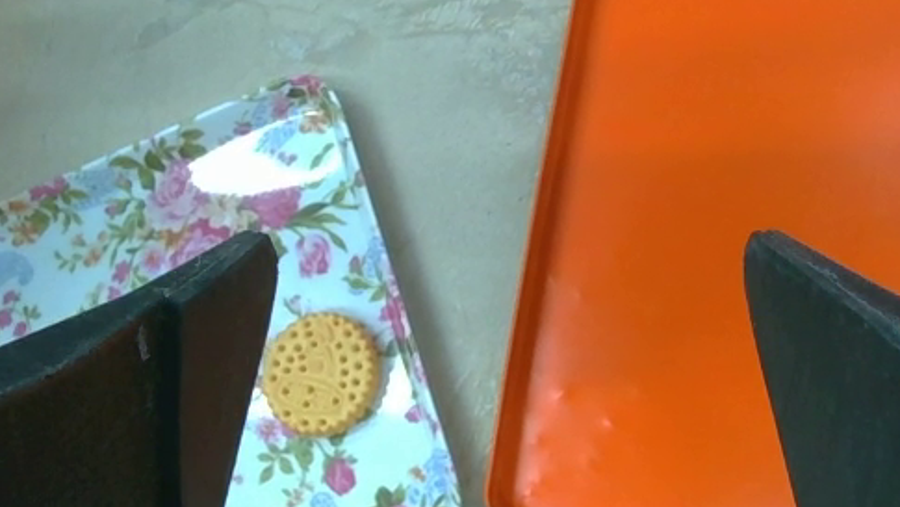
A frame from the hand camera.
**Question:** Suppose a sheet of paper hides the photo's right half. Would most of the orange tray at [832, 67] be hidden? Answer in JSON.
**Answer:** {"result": "yes"}

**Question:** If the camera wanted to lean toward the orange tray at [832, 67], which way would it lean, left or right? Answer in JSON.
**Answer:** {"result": "right"}

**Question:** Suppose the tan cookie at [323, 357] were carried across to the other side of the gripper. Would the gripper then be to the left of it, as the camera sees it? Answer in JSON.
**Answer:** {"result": "yes"}

